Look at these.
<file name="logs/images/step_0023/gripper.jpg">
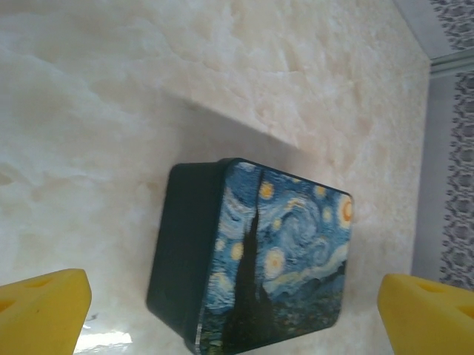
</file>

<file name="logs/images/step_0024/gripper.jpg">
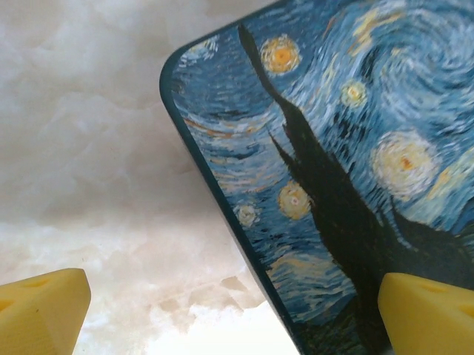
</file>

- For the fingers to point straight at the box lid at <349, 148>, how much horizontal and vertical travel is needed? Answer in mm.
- 37 millimetres right; 40 millimetres up
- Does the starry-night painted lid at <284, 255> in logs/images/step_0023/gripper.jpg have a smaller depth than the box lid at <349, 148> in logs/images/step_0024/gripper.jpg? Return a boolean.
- false
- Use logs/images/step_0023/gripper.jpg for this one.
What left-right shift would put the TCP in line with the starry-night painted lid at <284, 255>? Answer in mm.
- 39 millimetres right
